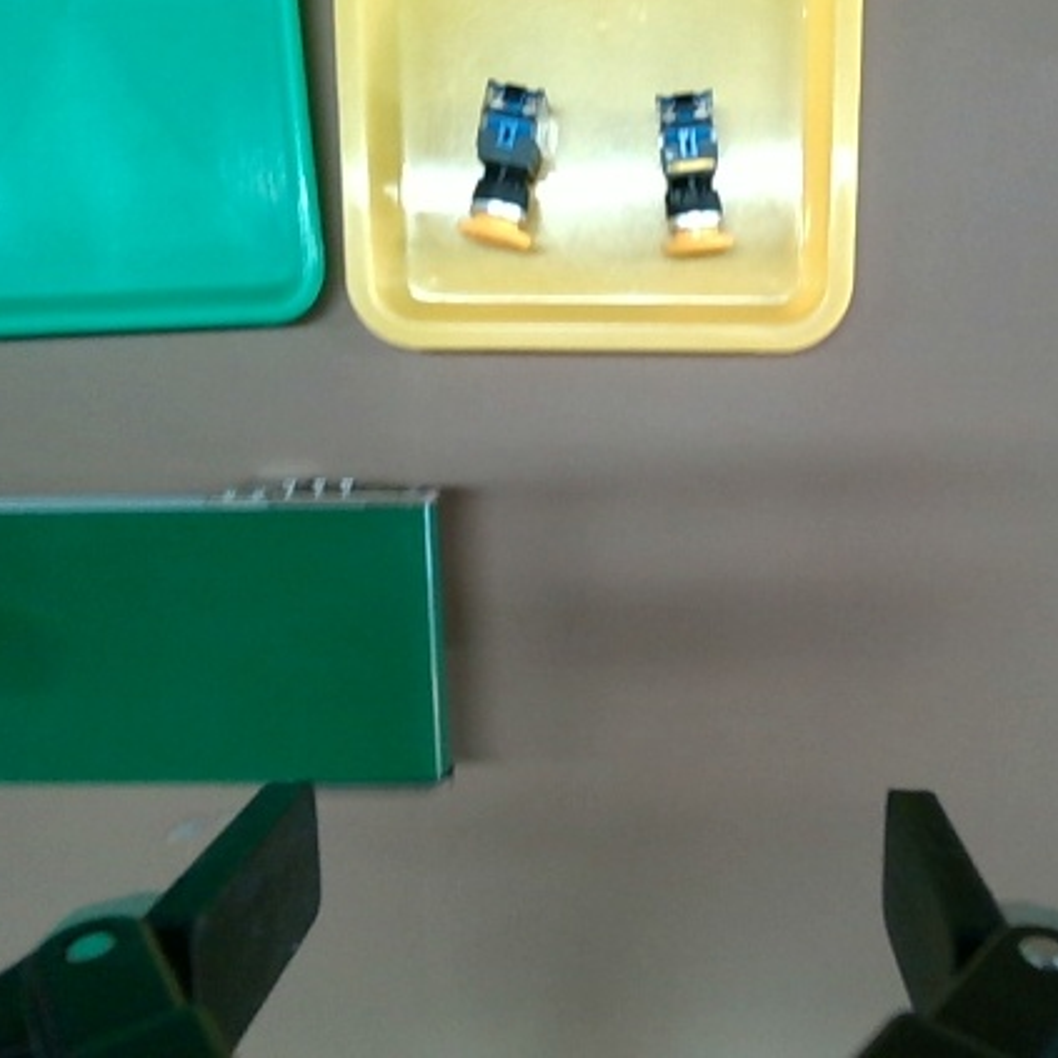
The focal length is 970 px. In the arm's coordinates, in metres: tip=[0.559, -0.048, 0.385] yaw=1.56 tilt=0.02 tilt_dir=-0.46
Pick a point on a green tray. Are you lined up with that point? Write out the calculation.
Green tray: at (158, 639)
Spot straight below the gripper: (653, 478)
Gap right in the image ≈ -0.253 m
Gap up in the image ≈ -0.071 m
Image right, in the arm's axes = (cos(yaw), sin(yaw)) = (cos(1.56), sin(1.56)) = (0.011, 1.000)
Image up, in the arm's axes = (-sin(yaw), cos(yaw)) = (-1.000, 0.011)
Move = gap right × image right + gap up × image up = -0.253 × (0.011, 1.000) + (-0.071) × (-1.000, 0.011) = (0.068, -0.254) m
Target = tip + move = (0.559, -0.048) + (0.068, -0.254) = (0.627, -0.302) m
Distance to move = √(0.068² + (-0.254)²) = 0.263 m
Lined up (within 0.02 m)? 0.263 ≥ 0.02, so no
